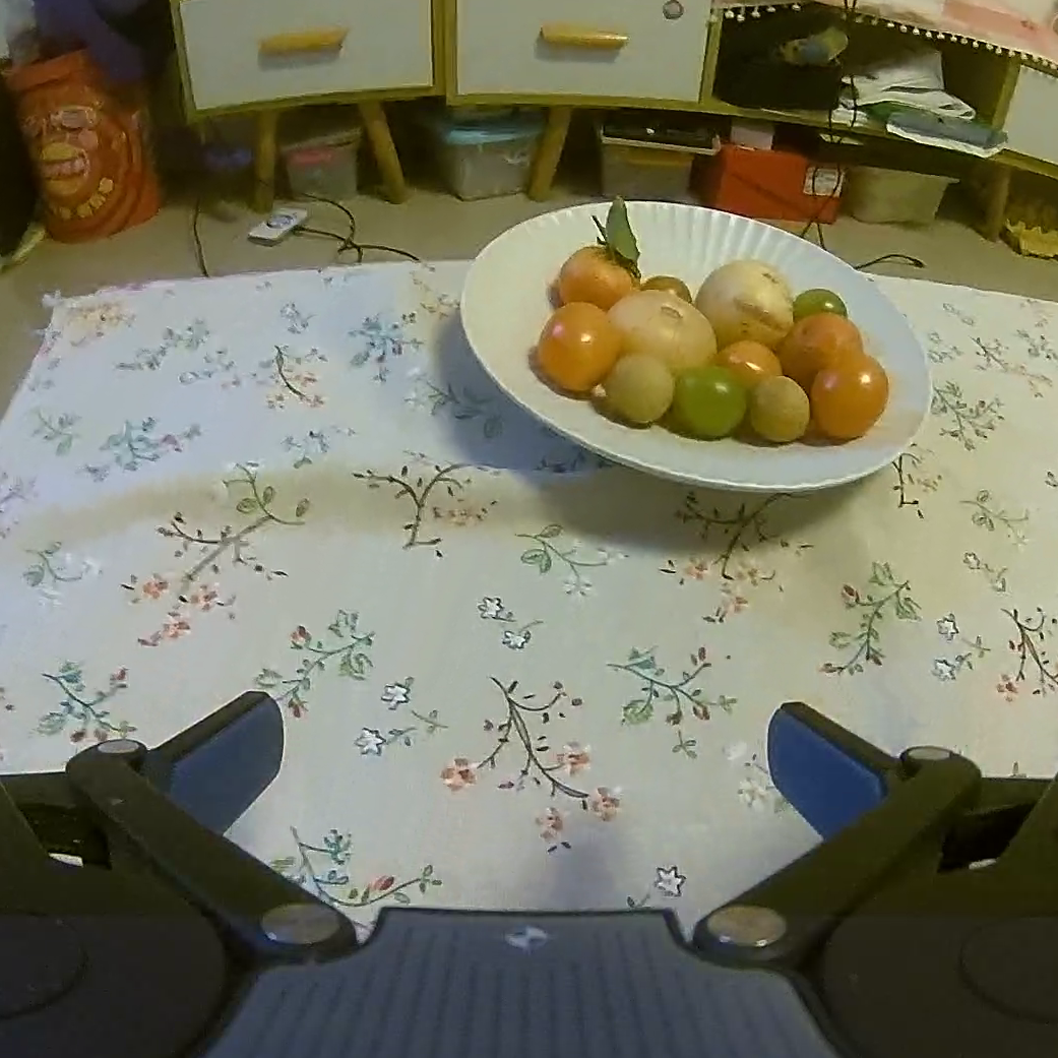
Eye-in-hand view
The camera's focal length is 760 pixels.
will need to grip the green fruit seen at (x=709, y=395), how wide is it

29 mm

